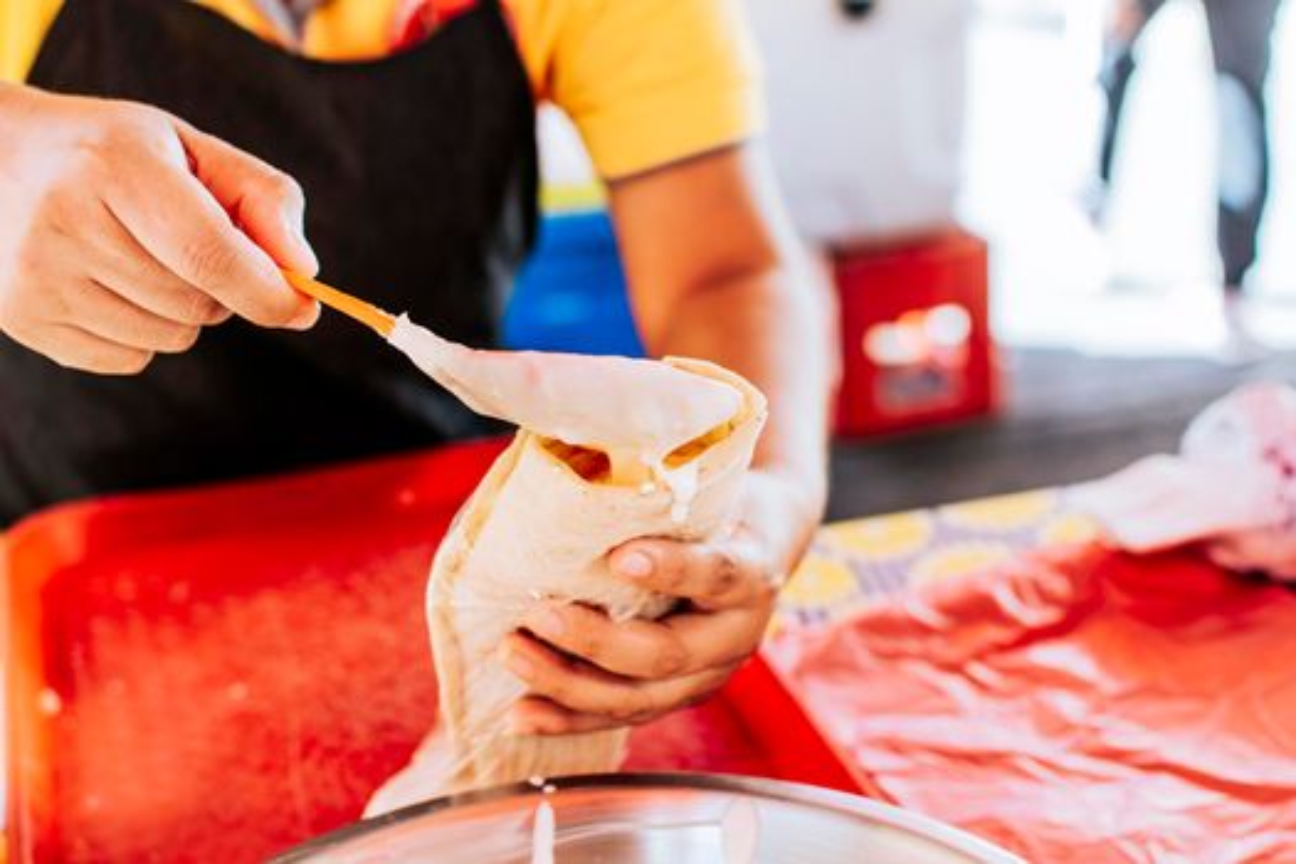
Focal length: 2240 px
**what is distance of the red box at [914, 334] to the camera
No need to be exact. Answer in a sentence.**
The z-distance from the camera to the red box at [914, 334] is 3.0 metres.

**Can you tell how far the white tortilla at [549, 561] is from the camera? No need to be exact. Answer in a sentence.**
In this image, the depth of the white tortilla at [549, 561] is roughly 1.2 metres.

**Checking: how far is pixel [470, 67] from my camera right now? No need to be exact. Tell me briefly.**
The z-distance from the camera to pixel [470, 67] is 1.6 metres.

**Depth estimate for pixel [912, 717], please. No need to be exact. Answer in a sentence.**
From the look of it, pixel [912, 717] is 1.3 metres from the camera.

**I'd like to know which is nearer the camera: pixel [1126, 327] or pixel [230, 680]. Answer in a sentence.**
Between pixel [1126, 327] and pixel [230, 680], the lens is nearest to pixel [230, 680].

